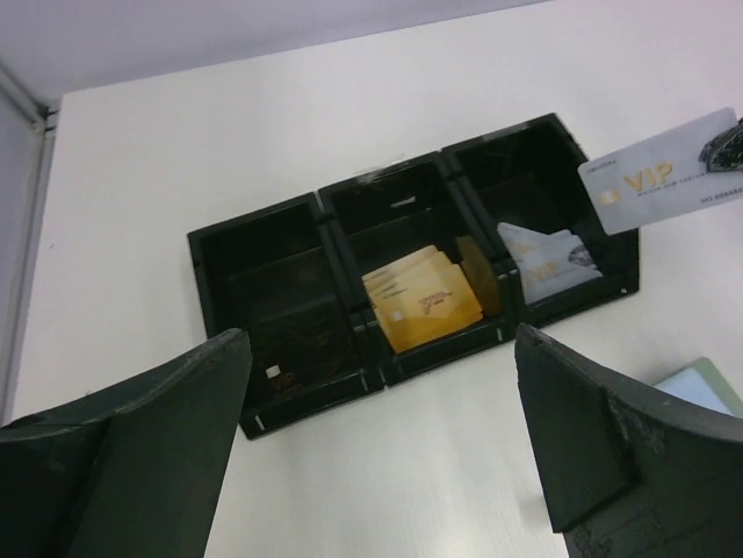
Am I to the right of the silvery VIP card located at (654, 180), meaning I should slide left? No.
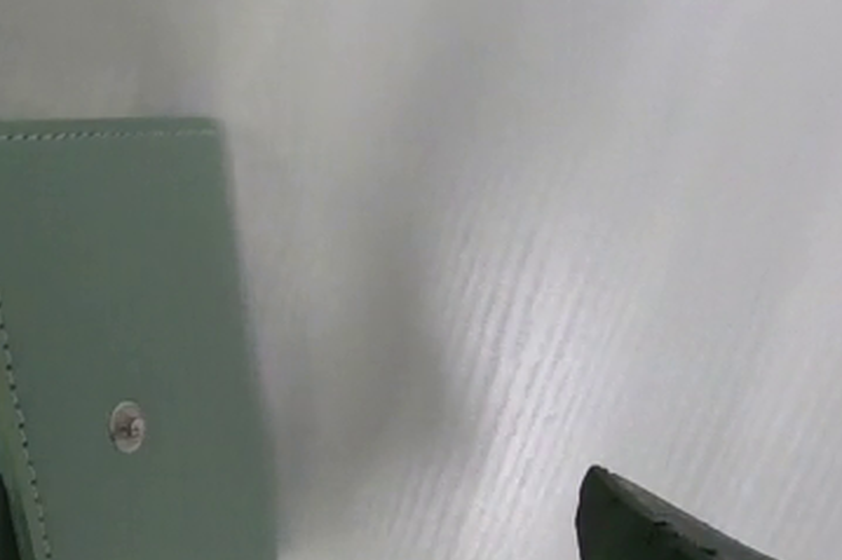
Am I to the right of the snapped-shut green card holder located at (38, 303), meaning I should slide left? Yes.
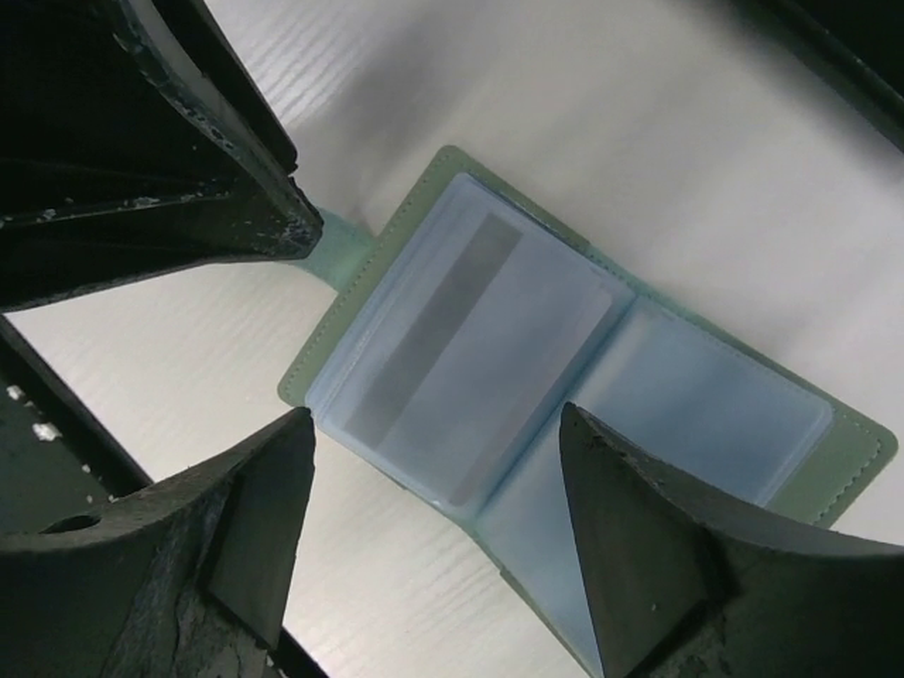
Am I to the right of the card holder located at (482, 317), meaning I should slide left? No.
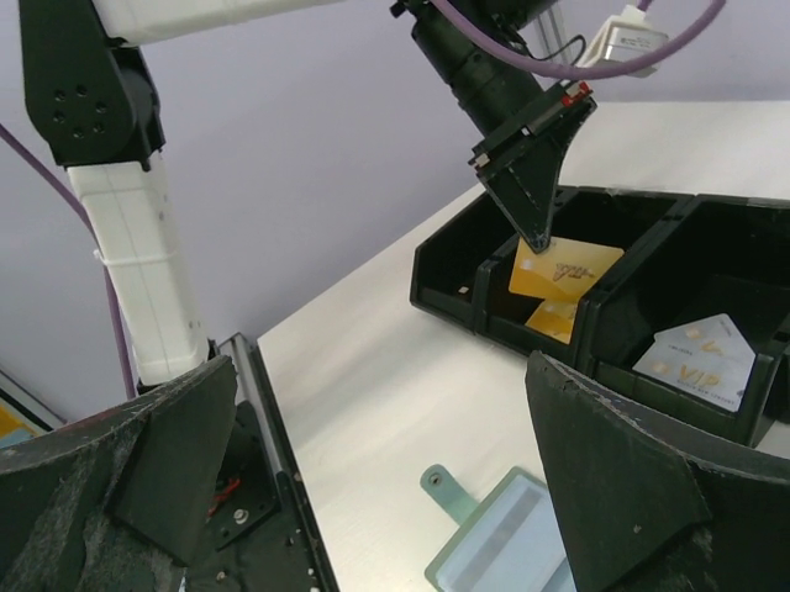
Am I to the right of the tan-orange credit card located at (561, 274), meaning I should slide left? No.
